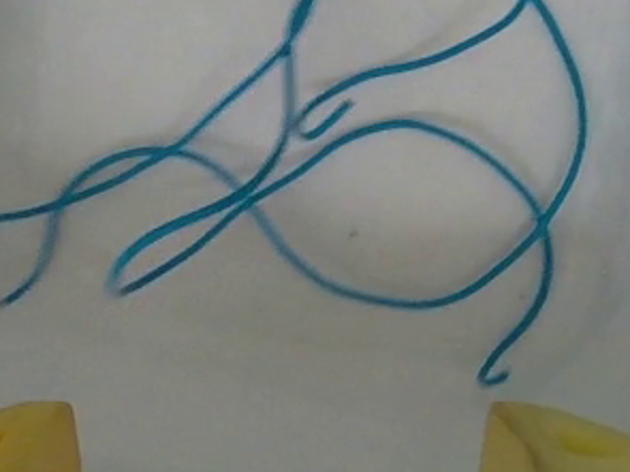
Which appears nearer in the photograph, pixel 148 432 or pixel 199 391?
pixel 148 432

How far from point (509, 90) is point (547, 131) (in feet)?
0.042

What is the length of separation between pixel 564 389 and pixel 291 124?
0.087 metres

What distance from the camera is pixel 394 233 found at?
0.199 metres

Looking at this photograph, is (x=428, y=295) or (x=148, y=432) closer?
(x=148, y=432)

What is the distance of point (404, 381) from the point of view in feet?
0.682

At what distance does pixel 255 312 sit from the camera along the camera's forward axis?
0.204 m

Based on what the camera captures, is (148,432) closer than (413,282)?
Yes

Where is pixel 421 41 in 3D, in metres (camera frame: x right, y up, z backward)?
(0.024, 0.044, -0.189)

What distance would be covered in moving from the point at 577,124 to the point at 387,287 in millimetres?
57

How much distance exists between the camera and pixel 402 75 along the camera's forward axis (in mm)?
191

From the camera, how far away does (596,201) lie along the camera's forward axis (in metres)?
0.192

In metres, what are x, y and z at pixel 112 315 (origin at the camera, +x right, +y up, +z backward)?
(-0.049, -0.019, -0.205)

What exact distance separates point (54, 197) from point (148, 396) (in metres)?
0.052

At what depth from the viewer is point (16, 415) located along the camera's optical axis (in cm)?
8.7

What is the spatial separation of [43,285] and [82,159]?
0.031 m

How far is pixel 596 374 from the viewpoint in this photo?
18.4cm

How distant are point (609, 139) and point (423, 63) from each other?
4.5cm

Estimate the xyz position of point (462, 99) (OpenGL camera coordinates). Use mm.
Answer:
(34, 31, -192)

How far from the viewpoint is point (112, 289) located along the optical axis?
0.203 meters

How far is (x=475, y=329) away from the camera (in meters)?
0.203
